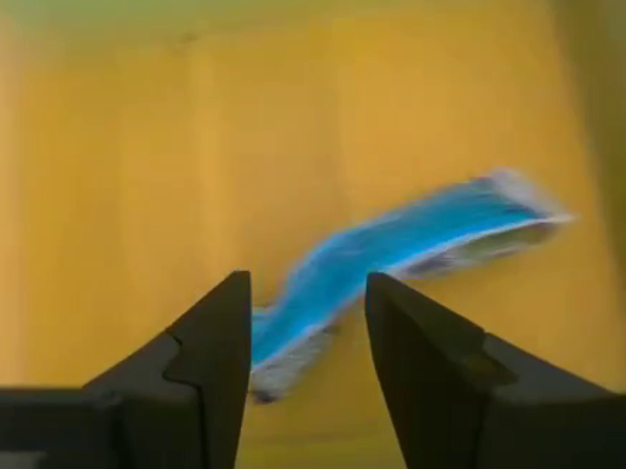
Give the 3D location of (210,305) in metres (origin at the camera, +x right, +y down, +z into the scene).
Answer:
(-0.020, 0.014, 0.088)

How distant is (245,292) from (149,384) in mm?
45

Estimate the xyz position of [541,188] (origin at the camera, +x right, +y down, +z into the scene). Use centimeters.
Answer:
(8.6, -1.7, 18.4)

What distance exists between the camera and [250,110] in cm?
18.7

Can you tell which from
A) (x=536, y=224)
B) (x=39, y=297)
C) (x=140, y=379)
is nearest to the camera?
(x=140, y=379)

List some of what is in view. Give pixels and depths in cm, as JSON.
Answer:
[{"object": "blue-wrapped bar", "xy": [407, 250], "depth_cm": 14.8}]

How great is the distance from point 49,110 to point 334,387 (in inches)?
6.41

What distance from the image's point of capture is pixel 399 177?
184 millimetres

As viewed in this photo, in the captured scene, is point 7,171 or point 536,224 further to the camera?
point 7,171

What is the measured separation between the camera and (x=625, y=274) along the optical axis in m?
0.180

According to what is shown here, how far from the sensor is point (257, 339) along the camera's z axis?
15.0 cm

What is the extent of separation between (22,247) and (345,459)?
0.149 meters

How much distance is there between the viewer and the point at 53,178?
0.598 ft

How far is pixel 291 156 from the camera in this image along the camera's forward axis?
0.185m

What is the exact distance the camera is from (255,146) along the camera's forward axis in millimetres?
185

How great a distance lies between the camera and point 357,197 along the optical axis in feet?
0.601

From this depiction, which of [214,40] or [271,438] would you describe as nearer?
[271,438]

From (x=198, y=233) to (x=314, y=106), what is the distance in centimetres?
6.9
